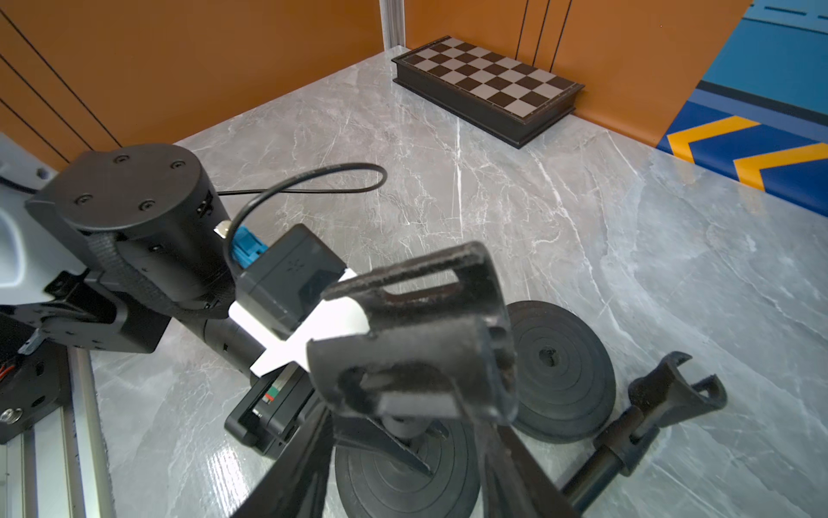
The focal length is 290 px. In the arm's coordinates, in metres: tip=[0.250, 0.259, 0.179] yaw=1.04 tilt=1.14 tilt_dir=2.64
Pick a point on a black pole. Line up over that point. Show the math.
Black pole: pixel (596, 473)
Spot straight below the gripper: (419, 468)
Gap right in the picture ≈ 0.121 m
Gap up in the picture ≈ -0.003 m
Picture right, in the arm's axes = (cos(yaw), sin(yaw)) = (cos(1.04), sin(1.04)) = (0.506, 0.862)
Picture up, in the arm's axes = (-sin(yaw), cos(yaw)) = (-0.862, 0.506)
Move = gap right × picture right + gap up × picture up = 0.121 × (0.506, 0.862) + (-0.003) × (-0.862, 0.506) = (0.064, 0.103) m
New position = tip + move = (0.250, 0.259) + (0.064, 0.103) = (0.314, 0.362) m
Length of the move = √(0.064² + 0.103²) = 0.121 m
Lined up before the move (within 0.02 m)? 0.121 ≥ 0.02, so no
